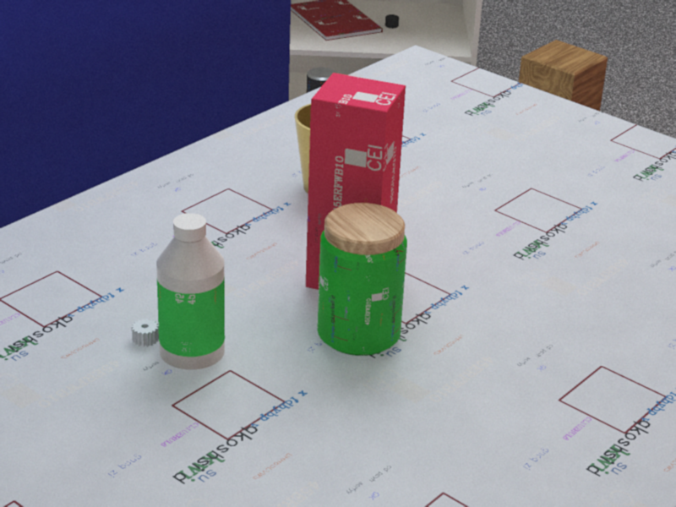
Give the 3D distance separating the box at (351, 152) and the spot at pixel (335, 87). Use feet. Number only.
0.2
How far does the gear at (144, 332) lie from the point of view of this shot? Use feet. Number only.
4.4
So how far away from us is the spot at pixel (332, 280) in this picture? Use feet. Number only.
4.3
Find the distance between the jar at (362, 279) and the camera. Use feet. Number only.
4.3
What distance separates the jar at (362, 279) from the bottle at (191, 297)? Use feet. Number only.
0.5
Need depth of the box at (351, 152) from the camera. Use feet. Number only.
4.5
